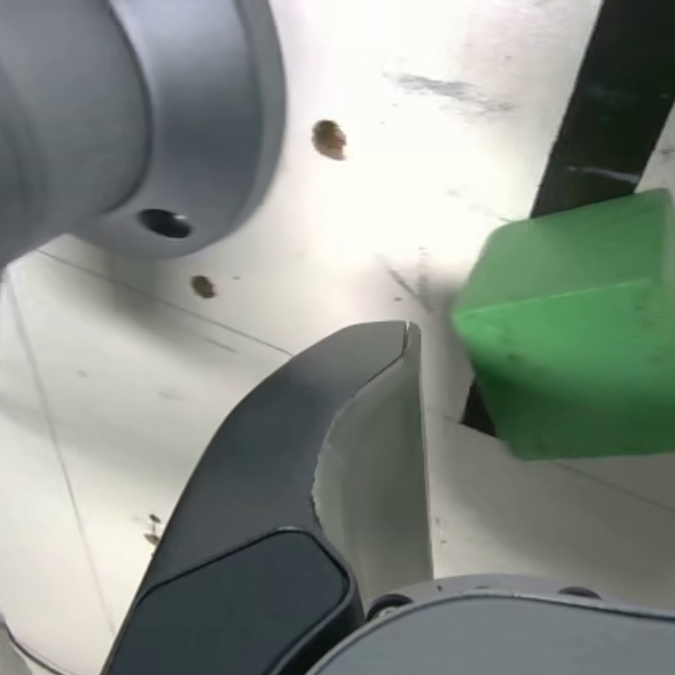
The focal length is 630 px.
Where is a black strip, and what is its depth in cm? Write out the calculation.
Position in the image: (624, 98)
Opposite edges: (574, 85), (664, 125)
Size in the image = sqrt((664 - 574)^2 + (125 - 85)^2) = 98 px
Actual size: about 2.0 cm
Distance = focal length * actual size / size in the image = 630 * 2.0 / 98 = 12.9 cm
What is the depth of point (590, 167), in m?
0.136
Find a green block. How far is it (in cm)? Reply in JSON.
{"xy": [582, 328], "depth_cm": 11.4}
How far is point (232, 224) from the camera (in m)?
0.166
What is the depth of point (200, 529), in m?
0.076
